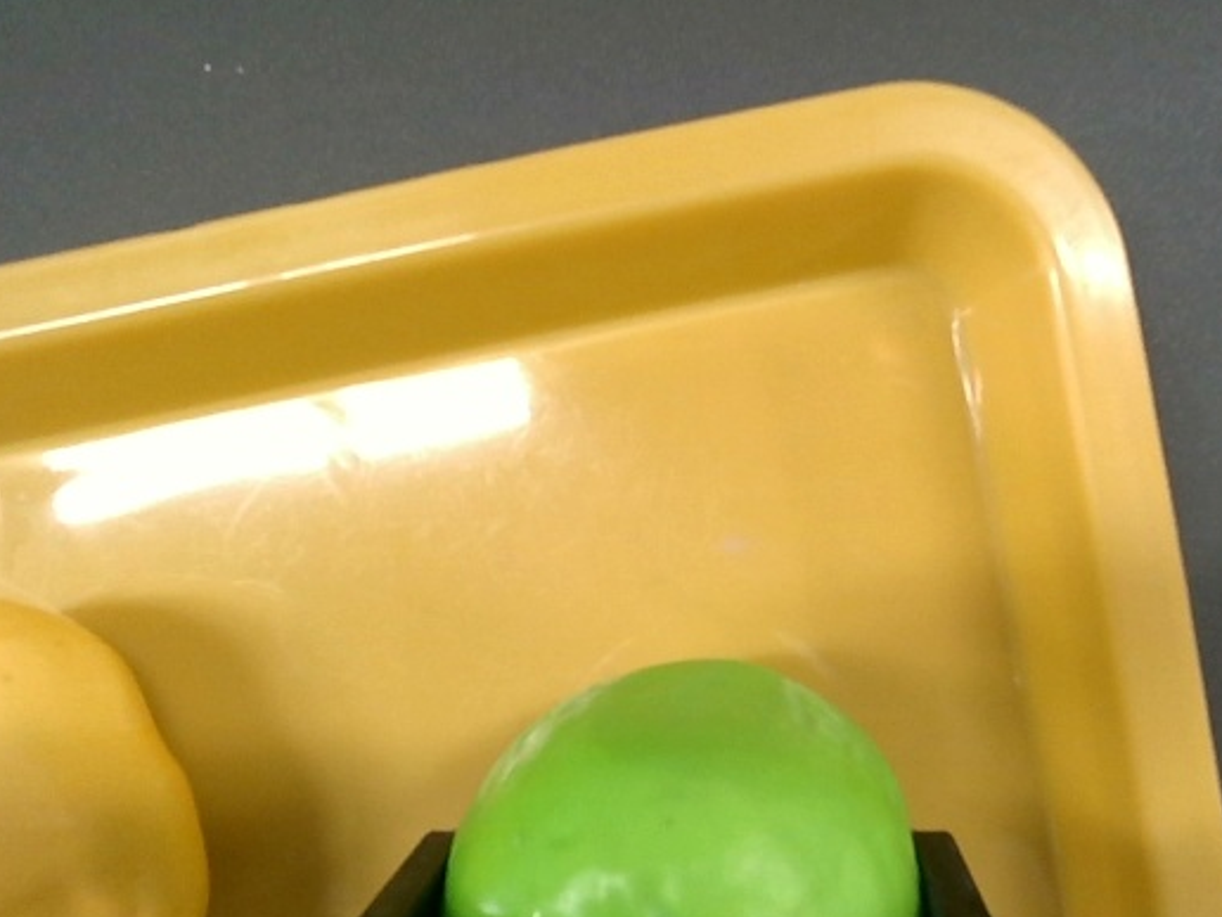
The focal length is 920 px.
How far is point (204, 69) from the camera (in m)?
0.186
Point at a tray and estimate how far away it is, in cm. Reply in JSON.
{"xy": [389, 467], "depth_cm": 18.6}
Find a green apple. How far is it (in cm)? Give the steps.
Location: (685, 877)
Endpoints: (448, 890), (917, 890)
Apparent size = 917 − 448 = 469 px
Actual size ≈ 6.7 cm
Distance = focal length × actual size / apparent size = 920 × 6.7 / 469 = 13.1 cm
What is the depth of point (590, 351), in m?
0.186
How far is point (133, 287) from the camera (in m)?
0.154
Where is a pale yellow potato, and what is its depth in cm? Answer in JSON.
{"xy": [86, 842], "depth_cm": 13.2}
